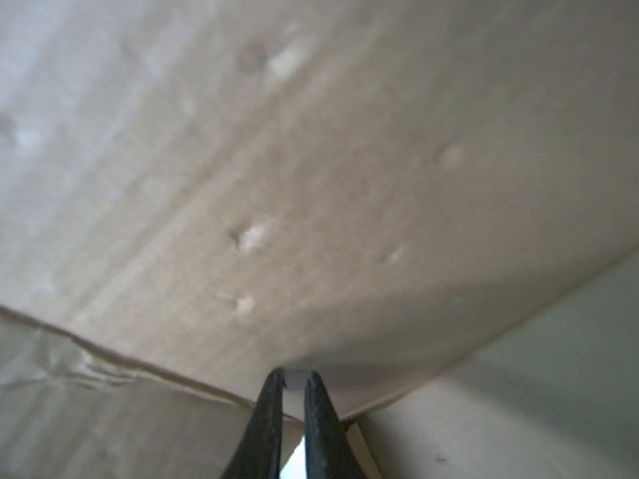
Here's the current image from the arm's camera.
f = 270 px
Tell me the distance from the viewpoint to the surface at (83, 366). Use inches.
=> 2.7 inches.
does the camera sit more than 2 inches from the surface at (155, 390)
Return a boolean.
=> True
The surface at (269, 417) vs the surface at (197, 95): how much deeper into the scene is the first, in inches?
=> 1.0 inches.
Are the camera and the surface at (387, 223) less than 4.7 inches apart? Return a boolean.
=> True
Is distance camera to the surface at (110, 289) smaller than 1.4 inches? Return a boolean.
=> False
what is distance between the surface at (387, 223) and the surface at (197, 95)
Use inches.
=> 1.8 inches.
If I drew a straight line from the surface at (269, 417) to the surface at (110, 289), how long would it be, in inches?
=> 1.9 inches.
